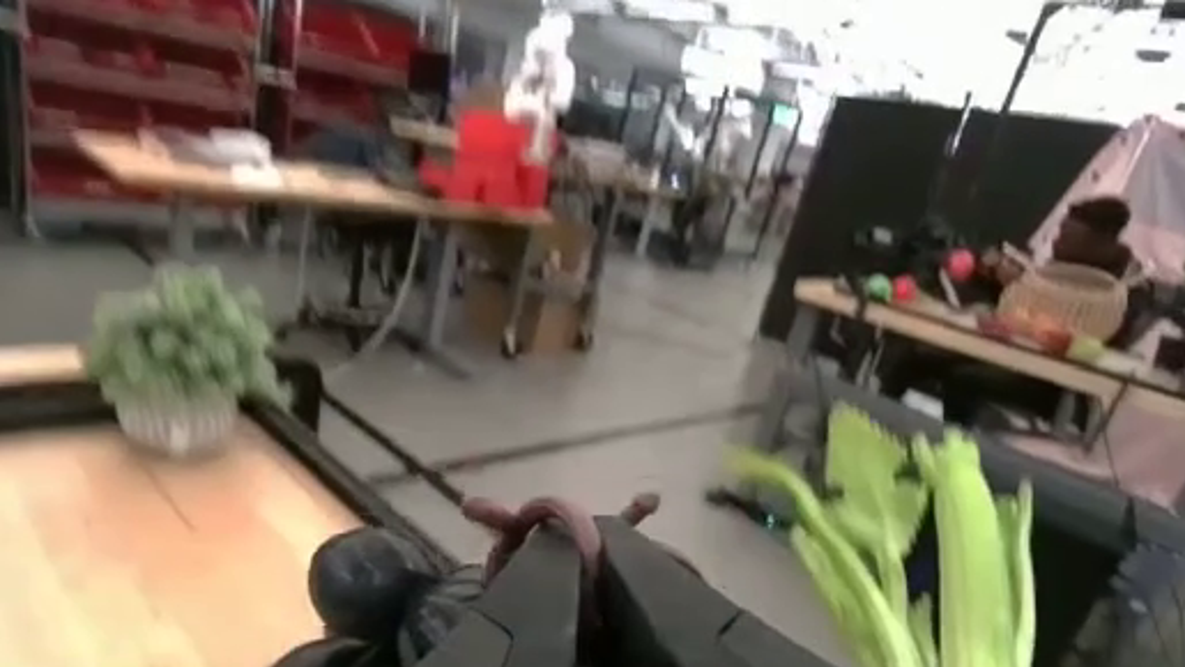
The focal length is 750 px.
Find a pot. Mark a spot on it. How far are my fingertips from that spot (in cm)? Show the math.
Where the fingertips would meet: at (577, 544), depth ~ 10.9 cm
Pot: at (176, 426), depth ~ 58.0 cm
Ahead = object depth - fingertip depth = 58.0 - 10.9 = 47.1 cm
Right of the fingertips ~ -26.8 cm
Down from the fingertips ~ -1.2 cm
Total distance = sqrt(ahead**2 + right**2 + down**2) = sqrt(47.1**2 + (-26.8)**2 + (-1.2)**2) = 54.2 cm
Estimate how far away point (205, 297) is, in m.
0.576
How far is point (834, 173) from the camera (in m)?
3.991
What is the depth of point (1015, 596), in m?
0.288
